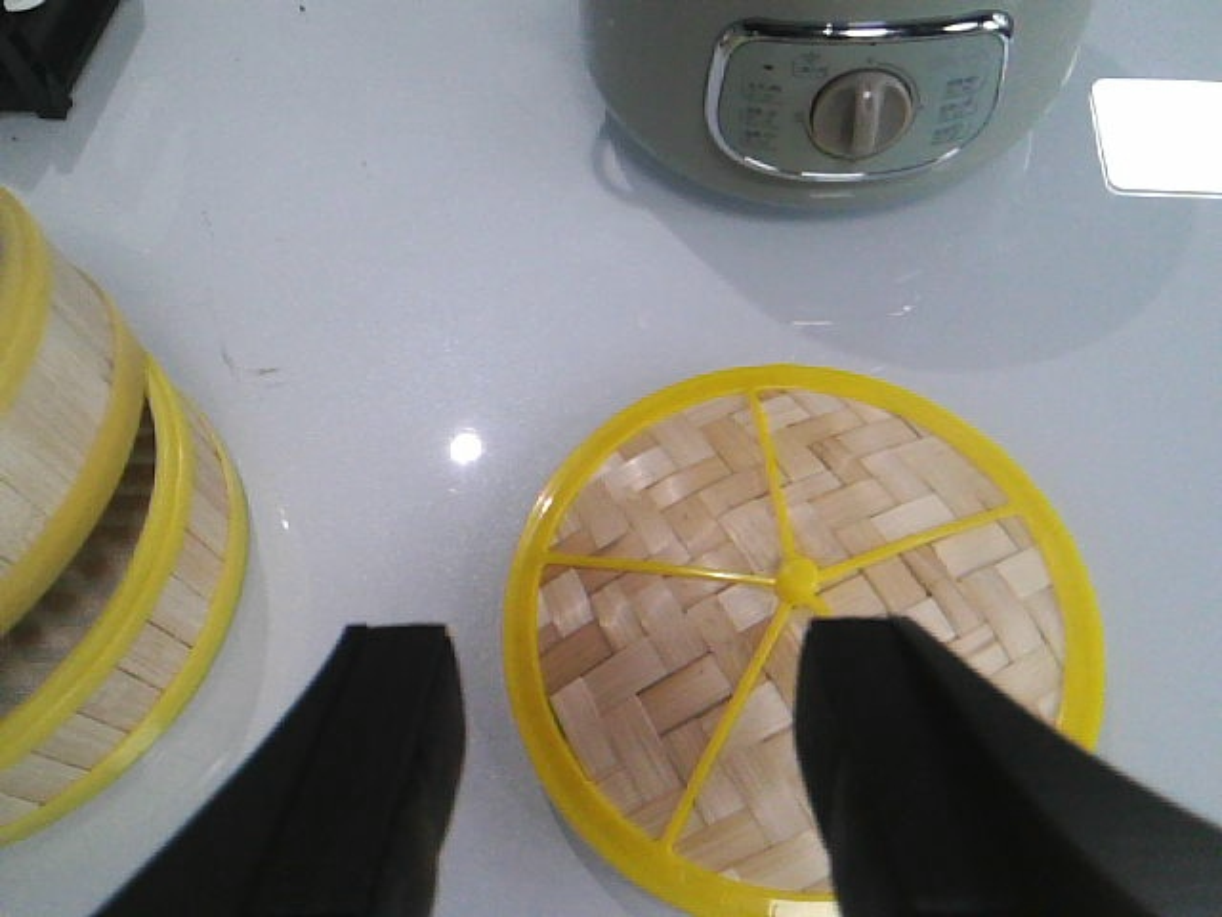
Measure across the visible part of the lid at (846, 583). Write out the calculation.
Real size ≈ 22.2 cm
Endpoints: (545, 785), (1018, 469)
Apparent size = √((1018 − 545)² + (785 − 469)²) = 569 px
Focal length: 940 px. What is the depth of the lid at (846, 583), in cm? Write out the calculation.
Depth = focal length × real size ÷ apparent size = 940 × 22.2 ÷ 569 = 36.7 cm
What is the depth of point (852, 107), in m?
0.384
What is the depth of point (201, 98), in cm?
54.8
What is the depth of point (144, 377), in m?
0.348
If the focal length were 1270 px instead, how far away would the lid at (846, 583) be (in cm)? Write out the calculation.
Depth = focal length × real size ÷ apparent size = 1270 × 22.2 ÷ 569 = 49.6 cm
